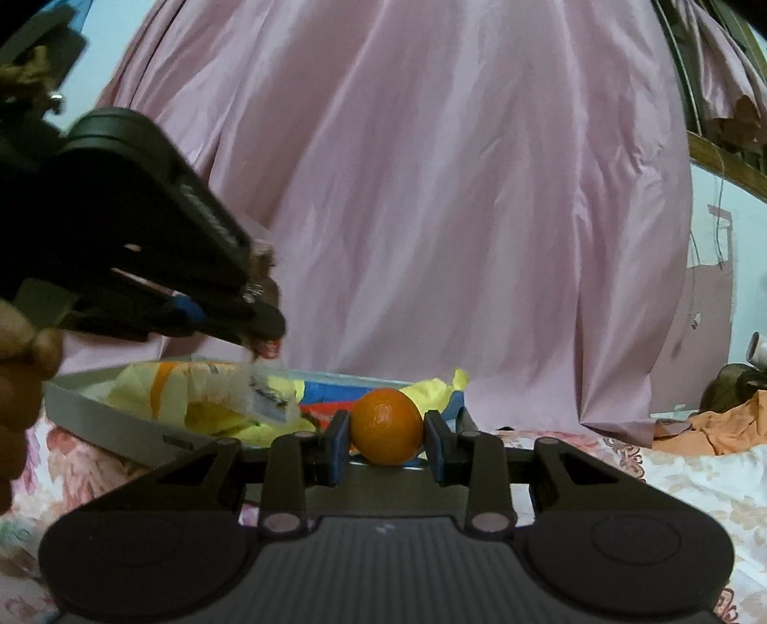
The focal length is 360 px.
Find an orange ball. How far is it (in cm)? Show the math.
Position in the image: (384, 421)
Endpoints: (386, 388), (386, 465)
Size in pixels = 465 - 388 = 77 px
True size ≈ 3.0 cm
Depth = focal length * true size / size in pixels = 360 * 3.0 / 77 = 14.0 cm
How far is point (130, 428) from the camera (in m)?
0.173
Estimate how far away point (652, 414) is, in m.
0.525
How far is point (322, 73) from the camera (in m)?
0.441
